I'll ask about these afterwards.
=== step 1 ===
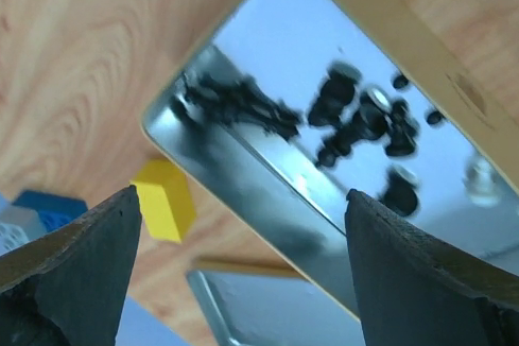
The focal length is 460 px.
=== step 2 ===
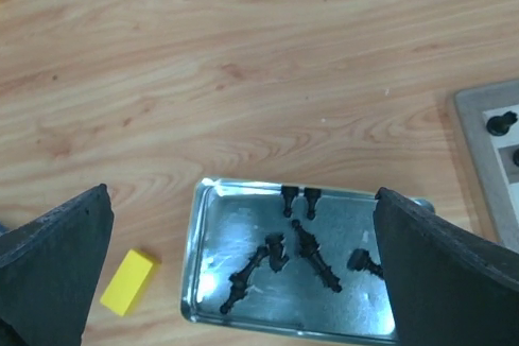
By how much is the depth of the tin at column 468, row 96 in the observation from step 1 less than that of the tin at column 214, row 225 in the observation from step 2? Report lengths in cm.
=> 22.1 cm
